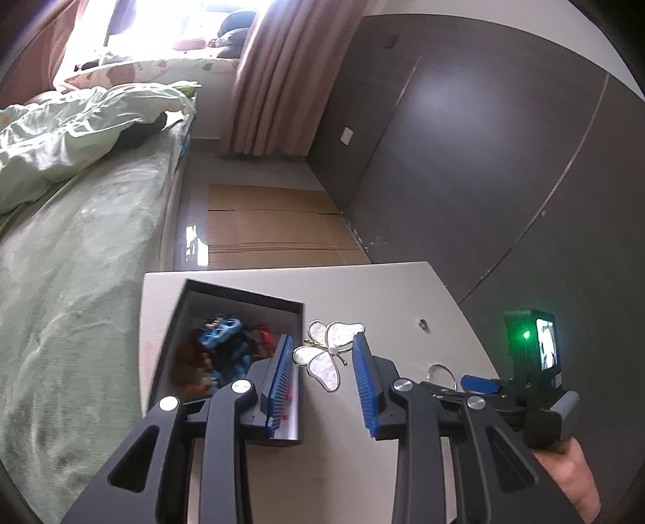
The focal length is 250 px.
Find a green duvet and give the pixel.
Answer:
(81, 241)

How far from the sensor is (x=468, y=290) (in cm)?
69.7

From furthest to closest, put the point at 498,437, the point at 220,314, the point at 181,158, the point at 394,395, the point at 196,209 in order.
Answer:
the point at 196,209, the point at 181,158, the point at 220,314, the point at 394,395, the point at 498,437

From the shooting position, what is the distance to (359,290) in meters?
0.334

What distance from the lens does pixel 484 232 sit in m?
0.633

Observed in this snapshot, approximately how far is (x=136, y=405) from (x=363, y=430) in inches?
8.58

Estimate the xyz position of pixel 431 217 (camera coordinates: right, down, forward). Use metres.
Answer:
(0.394, -0.213, 0.814)

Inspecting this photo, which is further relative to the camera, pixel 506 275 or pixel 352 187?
pixel 352 187

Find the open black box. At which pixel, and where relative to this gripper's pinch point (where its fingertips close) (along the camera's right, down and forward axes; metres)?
(241, 296), offset (-0.069, -0.018, 0.073)

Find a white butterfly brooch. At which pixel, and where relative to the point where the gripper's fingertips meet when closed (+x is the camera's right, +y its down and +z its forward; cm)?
(324, 358), offset (0.1, 0.8, -0.6)

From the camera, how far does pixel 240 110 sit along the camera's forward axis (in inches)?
45.95

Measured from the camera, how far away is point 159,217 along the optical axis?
1.269 feet

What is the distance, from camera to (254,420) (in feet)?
0.219

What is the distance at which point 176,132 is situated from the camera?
1.861 feet

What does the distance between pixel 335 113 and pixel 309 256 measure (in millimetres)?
961

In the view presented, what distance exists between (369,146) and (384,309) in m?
1.015

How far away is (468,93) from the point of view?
0.563 metres

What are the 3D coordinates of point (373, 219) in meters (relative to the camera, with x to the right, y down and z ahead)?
(0.235, -0.262, 1.102)

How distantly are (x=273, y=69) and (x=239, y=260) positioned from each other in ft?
3.650

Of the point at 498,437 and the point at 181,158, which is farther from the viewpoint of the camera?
the point at 181,158
